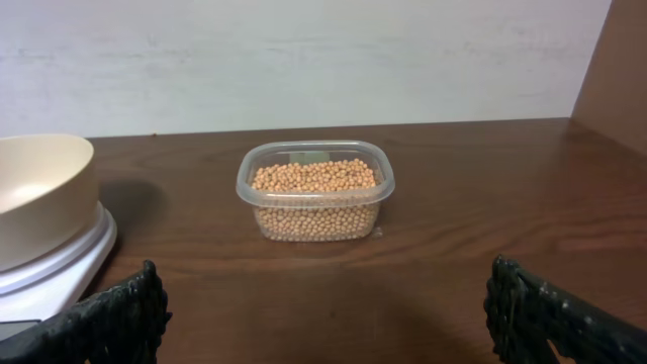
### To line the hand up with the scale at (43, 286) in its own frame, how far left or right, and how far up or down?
23.6 cm left, 12.6 cm down

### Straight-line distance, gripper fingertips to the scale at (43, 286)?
30.1 cm

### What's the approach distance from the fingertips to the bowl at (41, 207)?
14.8 cm

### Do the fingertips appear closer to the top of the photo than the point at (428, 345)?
yes

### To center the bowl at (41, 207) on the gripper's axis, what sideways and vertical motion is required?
21.8 cm left, 5.3 cm down

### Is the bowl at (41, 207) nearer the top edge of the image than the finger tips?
yes

